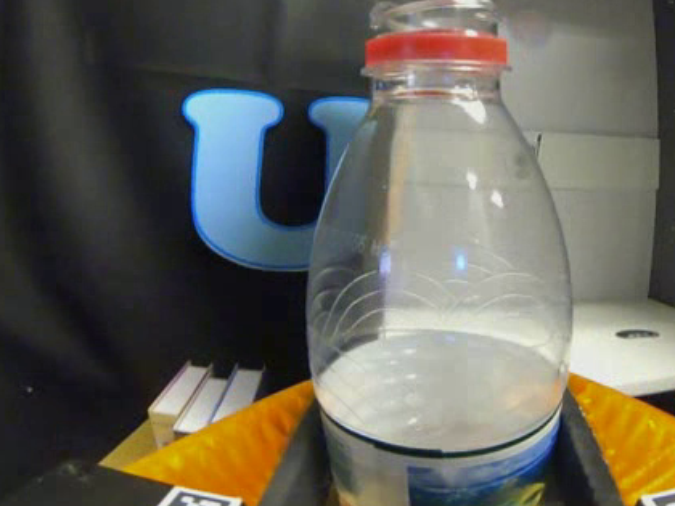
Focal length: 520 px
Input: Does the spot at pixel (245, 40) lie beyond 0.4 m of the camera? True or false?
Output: true
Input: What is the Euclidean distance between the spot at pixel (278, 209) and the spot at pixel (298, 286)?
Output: ~0.128 m
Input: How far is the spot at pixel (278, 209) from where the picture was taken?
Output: ~0.720 m
